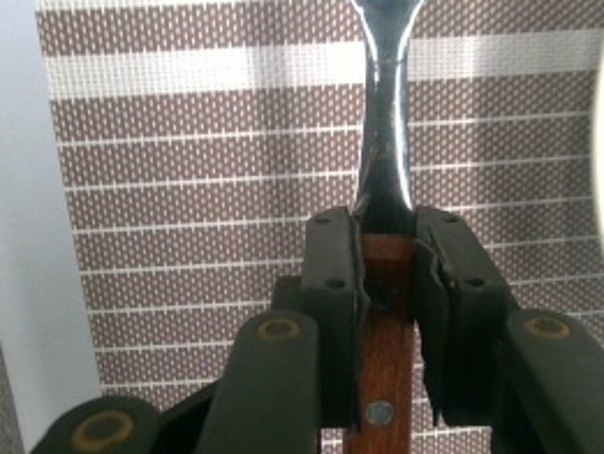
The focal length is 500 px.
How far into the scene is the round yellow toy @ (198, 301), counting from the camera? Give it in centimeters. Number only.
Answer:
Not visible
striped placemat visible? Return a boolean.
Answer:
True
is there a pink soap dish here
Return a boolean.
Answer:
False
